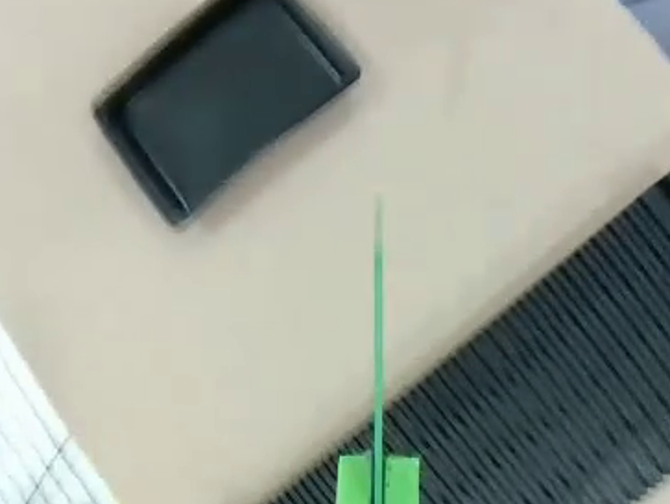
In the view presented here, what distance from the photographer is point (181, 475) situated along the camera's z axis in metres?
0.528

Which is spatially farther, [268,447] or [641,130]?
[268,447]

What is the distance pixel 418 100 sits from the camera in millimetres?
509

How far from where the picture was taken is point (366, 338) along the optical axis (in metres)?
0.505

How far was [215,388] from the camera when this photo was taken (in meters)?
0.527

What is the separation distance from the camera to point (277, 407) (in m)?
0.515

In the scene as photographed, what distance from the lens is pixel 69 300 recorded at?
55.9 cm

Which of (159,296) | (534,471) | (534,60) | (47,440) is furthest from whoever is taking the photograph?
(47,440)

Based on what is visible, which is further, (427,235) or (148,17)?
(148,17)

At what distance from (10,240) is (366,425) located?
37.3 centimetres

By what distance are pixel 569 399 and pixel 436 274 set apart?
0.451 ft

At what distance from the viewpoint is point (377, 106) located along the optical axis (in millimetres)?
515

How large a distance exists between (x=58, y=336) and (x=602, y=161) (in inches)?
19.13

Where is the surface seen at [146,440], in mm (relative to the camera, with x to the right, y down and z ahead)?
(-164, 159, 536)

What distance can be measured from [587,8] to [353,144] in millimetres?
224

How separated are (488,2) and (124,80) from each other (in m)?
0.308

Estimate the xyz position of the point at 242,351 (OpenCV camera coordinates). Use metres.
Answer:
(-0.075, 0.079, 0.524)

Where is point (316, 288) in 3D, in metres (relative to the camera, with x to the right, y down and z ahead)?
(-0.015, 0.029, 0.515)

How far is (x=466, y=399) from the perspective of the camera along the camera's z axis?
1.528 feet

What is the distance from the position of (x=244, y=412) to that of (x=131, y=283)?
14.7 centimetres

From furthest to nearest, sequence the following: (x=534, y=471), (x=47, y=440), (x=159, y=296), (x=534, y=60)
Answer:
(x=47, y=440)
(x=159, y=296)
(x=534, y=60)
(x=534, y=471)

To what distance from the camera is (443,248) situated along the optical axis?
19.61 inches
